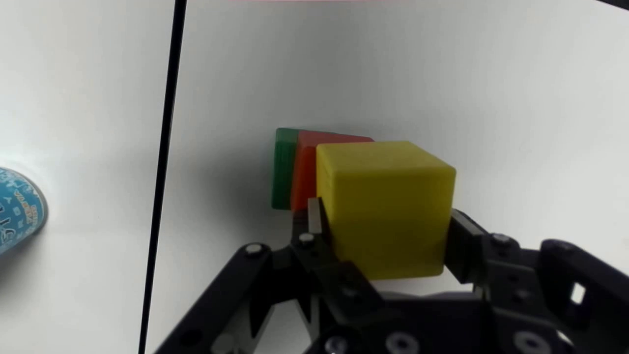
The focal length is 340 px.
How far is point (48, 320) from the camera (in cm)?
31.9
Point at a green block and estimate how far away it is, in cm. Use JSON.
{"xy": [287, 134], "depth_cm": 24.4}
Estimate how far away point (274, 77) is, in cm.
25.5
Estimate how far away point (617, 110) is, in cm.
28.0
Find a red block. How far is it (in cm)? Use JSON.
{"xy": [302, 185], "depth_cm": 20.7}
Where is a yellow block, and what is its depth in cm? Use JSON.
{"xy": [385, 183], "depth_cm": 13.4}
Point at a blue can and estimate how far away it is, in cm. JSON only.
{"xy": [22, 202], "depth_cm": 25.4}
